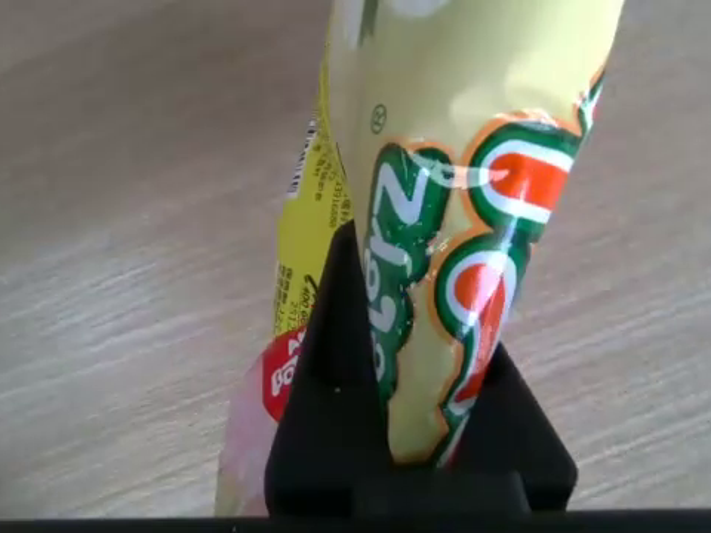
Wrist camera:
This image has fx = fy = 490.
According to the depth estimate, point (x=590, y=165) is 8.0 in from the camera.
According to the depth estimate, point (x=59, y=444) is 8.2 in from the camera.
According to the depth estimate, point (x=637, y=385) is 7.8 in from the camera.
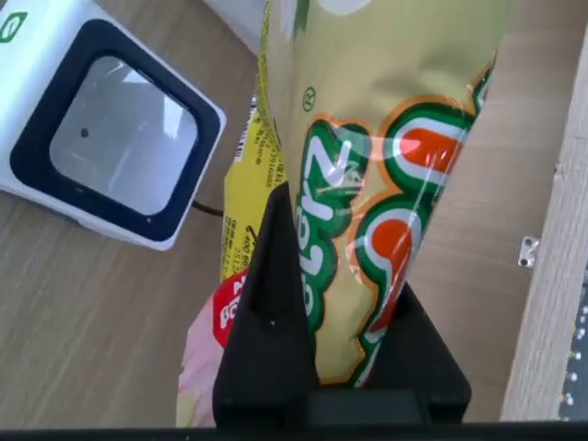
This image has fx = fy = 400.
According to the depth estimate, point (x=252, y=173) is 5.0 in from the camera.
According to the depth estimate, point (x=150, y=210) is 8.2 in from the camera.
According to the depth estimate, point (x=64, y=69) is 6.5 in from the camera.
